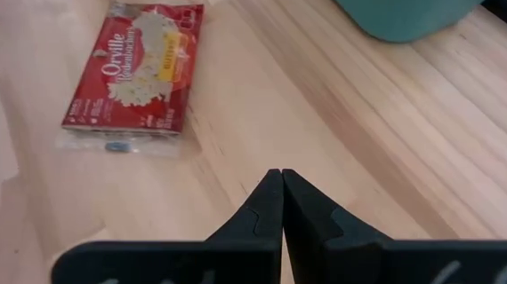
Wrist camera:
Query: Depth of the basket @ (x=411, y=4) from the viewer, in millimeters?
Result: 266 mm.
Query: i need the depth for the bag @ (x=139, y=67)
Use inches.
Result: 11 in.
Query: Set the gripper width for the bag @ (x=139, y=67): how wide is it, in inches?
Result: 4 in.
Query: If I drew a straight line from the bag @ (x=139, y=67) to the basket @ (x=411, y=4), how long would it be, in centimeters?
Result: 26 cm.
